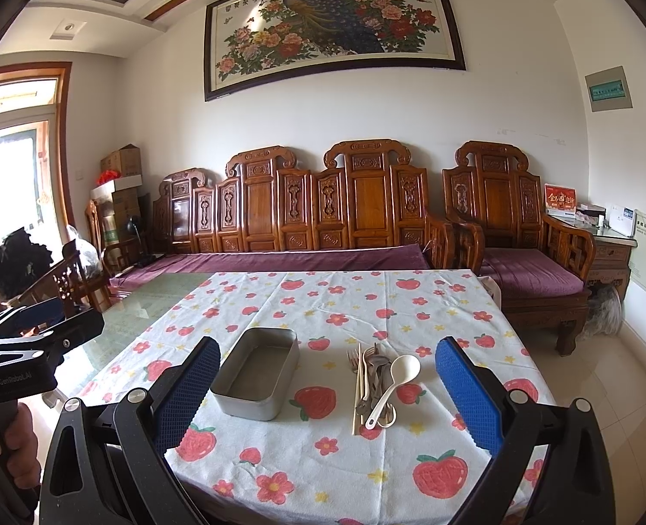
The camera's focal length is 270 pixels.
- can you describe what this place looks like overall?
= it looks like a living room with carved wooden seating along a white wall and a big framed picture of flowers above it. in front there's a table with a fruit-patterned cover, holding a grey container and some utensils. black gripper jaws with blue pads reach in from the sides.
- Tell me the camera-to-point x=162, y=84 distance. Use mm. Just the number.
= 1576
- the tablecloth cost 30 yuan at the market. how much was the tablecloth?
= 30 yuan
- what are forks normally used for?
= picking up and eating food
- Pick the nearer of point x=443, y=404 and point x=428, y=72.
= point x=443, y=404
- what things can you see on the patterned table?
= there's an empty grey rectangular container, a white spoon, and a bunch of other utensils including forks and metal spoons.
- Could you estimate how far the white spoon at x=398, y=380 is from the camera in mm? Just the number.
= 440
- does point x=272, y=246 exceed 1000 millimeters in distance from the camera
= Yes
